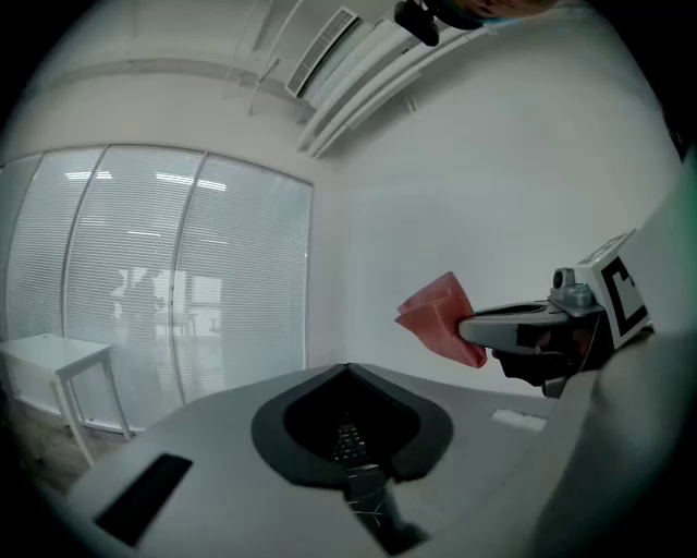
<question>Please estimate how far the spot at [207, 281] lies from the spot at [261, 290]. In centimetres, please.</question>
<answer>Approx. 43 centimetres</answer>
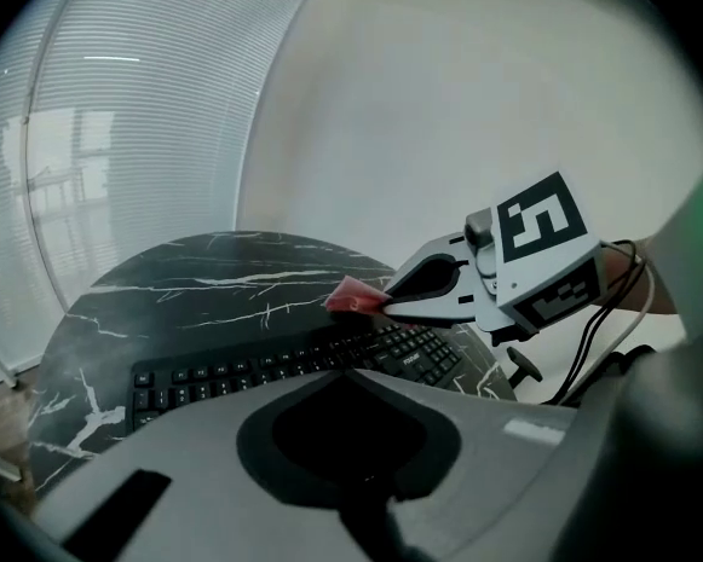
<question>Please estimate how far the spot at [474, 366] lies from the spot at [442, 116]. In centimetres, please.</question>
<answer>Approx. 90 centimetres</answer>
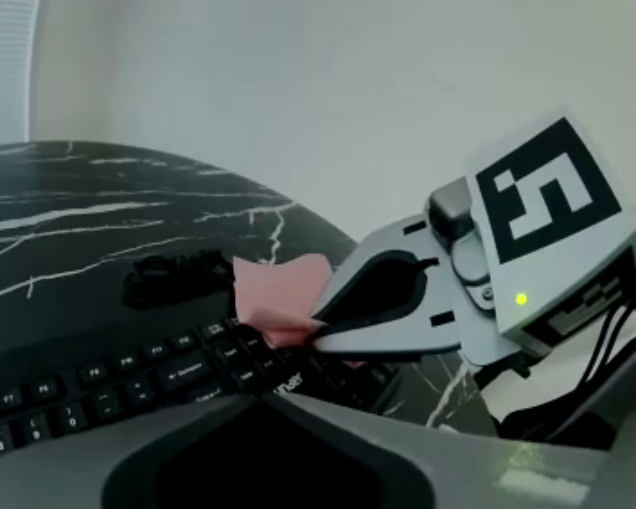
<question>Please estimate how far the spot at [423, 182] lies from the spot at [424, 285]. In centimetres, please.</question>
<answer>Approx. 57 centimetres</answer>
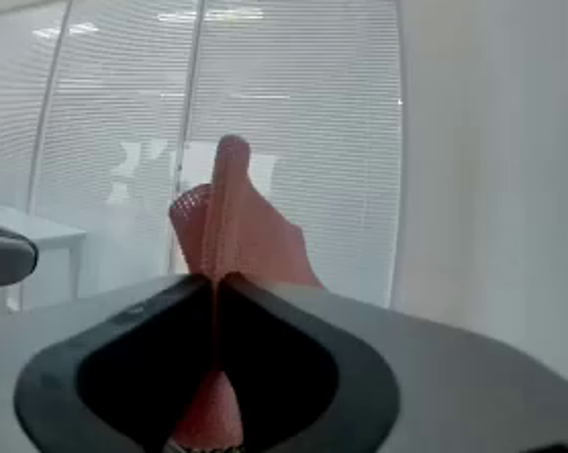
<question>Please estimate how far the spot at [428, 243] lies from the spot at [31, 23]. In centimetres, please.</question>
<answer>Approx. 292 centimetres</answer>
